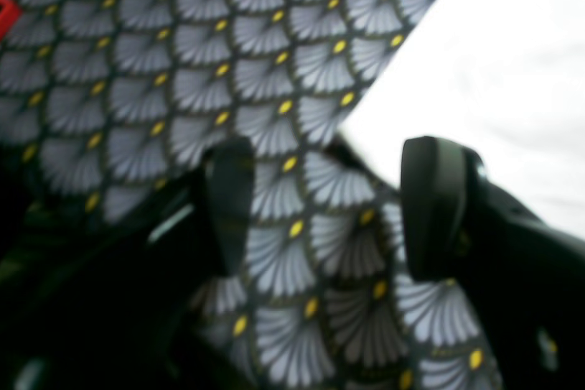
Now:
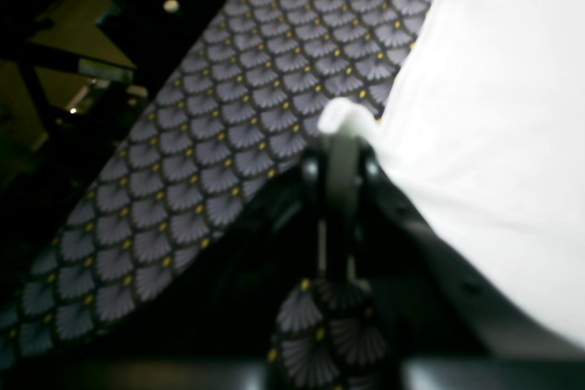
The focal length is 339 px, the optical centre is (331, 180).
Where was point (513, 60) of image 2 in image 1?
out of view
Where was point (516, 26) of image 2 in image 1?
out of view
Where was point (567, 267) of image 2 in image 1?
out of view
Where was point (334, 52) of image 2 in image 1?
out of view
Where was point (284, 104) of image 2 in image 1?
out of view
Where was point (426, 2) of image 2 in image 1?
out of view
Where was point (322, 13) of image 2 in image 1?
out of view
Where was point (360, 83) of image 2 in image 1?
out of view
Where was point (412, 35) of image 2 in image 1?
out of view
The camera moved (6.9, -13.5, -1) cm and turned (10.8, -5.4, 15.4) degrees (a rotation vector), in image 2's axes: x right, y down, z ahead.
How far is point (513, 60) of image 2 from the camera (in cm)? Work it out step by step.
Match in image 1: out of view, so can't triangulate
Estimated depth ≈ 24.0 cm
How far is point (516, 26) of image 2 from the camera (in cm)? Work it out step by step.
Match in image 1: out of view, so can't triangulate
Estimated depth ≈ 25.7 cm
